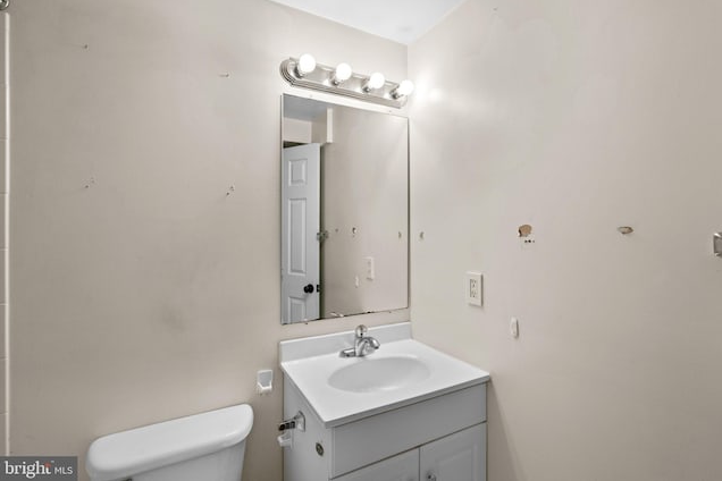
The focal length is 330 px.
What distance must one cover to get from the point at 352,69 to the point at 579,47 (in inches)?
36.0

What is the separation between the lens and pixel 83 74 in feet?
3.54

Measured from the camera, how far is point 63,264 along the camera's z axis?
1.06 metres

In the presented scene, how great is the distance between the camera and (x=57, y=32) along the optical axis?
1049mm

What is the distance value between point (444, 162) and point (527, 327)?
74 centimetres

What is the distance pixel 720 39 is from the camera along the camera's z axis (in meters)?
0.70

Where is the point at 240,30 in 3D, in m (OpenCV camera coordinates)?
(-0.47, -0.83, 1.31)

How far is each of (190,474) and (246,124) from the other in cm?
123

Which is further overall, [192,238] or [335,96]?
[335,96]

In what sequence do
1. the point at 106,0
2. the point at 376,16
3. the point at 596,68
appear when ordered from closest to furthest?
the point at 596,68 → the point at 106,0 → the point at 376,16

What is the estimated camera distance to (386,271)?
1636 millimetres

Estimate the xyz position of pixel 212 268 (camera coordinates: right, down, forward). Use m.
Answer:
(-0.56, 0.11, 1.26)

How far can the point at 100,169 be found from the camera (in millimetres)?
1102

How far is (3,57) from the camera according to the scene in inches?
38.9

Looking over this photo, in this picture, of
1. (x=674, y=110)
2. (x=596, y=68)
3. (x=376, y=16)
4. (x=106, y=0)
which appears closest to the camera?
(x=674, y=110)

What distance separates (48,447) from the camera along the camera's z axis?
105 centimetres

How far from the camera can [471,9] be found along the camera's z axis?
1299 millimetres

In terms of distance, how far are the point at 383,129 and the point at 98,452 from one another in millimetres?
1608

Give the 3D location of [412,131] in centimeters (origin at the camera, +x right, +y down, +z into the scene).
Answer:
(26, -54, 165)

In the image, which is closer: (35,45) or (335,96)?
(35,45)

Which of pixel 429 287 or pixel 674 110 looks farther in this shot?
pixel 429 287

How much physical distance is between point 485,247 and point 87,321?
4.55ft

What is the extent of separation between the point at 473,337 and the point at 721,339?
70 cm
